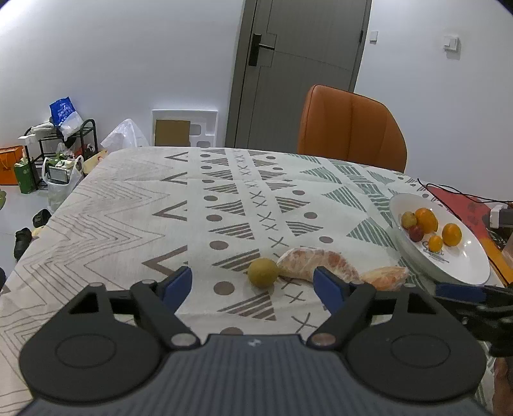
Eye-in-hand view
**Question:** If I poke the rack at (86, 129) on its left side, will it slide toward the centre of the photo?
**Answer:** Yes.

**Question:** If one arm comes in from the left edge of the photo and another from the right, which arm is farther from the rack at (86, 129), right or left?
**Answer:** Right.

